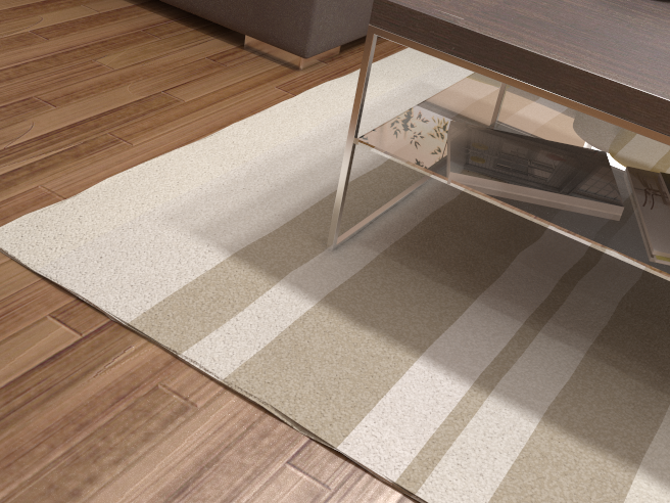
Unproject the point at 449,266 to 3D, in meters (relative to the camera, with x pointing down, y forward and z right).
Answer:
(0.03, 1.94, 0.25)

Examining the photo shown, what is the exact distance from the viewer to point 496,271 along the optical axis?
1948 millimetres

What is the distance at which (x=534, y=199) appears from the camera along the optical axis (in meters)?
1.68

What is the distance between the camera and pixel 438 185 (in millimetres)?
2223

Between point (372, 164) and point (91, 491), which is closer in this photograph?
point (91, 491)

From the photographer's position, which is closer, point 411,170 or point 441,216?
point 441,216

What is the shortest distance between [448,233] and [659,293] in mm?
475

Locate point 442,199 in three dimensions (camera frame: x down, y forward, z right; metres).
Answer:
(-0.12, 2.17, 0.26)

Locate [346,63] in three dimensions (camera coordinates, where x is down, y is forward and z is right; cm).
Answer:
(-59, 284, 4)

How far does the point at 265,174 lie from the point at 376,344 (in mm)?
628

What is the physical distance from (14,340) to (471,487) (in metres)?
0.78

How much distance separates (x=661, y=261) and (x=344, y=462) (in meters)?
0.65

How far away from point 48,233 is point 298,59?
1171mm

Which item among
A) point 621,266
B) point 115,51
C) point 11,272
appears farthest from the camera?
point 115,51

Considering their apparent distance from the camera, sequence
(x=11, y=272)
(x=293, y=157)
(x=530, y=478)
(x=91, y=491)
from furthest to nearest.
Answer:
(x=293, y=157), (x=11, y=272), (x=530, y=478), (x=91, y=491)

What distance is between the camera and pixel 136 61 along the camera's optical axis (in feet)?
8.46

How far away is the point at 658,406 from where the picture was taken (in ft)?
5.43

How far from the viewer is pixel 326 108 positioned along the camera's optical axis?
98.3 inches

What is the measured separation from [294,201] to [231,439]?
29.3 inches

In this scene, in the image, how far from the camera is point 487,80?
7.09ft

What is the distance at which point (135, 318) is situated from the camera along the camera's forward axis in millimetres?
1618

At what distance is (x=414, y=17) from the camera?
1.59 metres

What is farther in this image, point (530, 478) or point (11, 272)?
point (11, 272)
